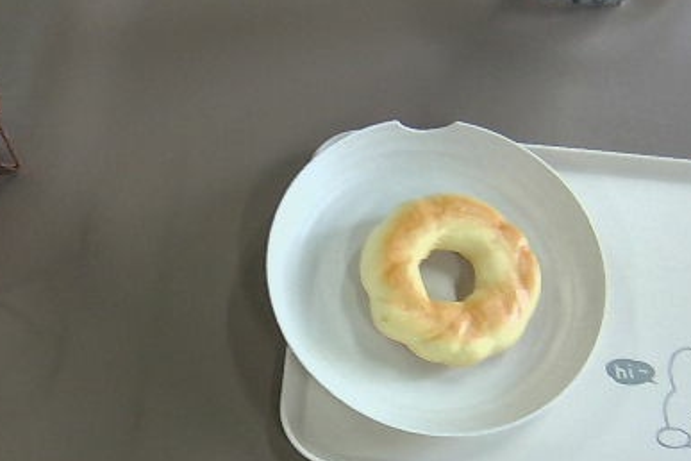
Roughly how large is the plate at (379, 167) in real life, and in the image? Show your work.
Actual size ≈ 19.9 cm
Edge pixels: (268, 278), (604, 278)
Size in the image = 604 - 268 = 336 px
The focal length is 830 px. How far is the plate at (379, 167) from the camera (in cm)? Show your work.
Distance = focal length · actual size / size in the image = 830 · 19.9 / 336 = 49.2 cm
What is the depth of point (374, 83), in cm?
56.0
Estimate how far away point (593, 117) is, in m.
0.55
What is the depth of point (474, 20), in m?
0.57
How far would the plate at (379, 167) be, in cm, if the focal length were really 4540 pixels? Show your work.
Distance = focal length · actual size / size in the image = 4540 · 19.9 / 336 = 268.9 cm
